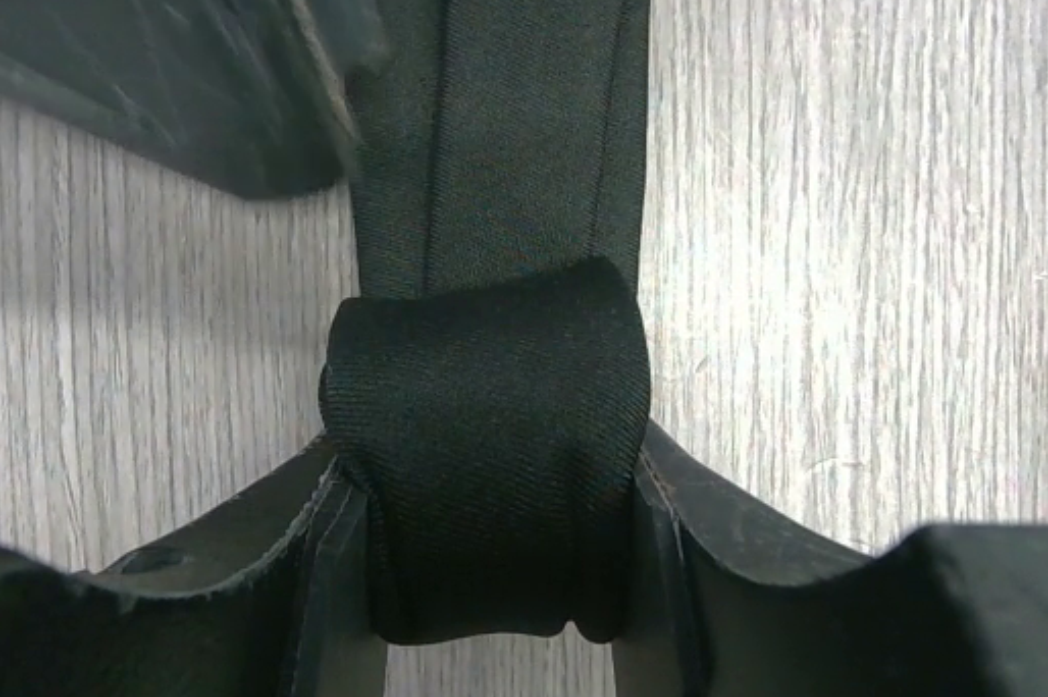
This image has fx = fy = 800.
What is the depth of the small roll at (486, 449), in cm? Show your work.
True size ≈ 4.1 cm
Opposite edges: (335, 451), (639, 447)
Size in pixels = √((639 - 335)² + (451 - 447)²) = 304 px
Depth = focal length · true size / size in pixels = 800 · 4.1 / 304 = 10.8 cm
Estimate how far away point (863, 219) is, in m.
0.15
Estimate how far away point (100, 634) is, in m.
0.04
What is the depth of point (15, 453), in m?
0.15
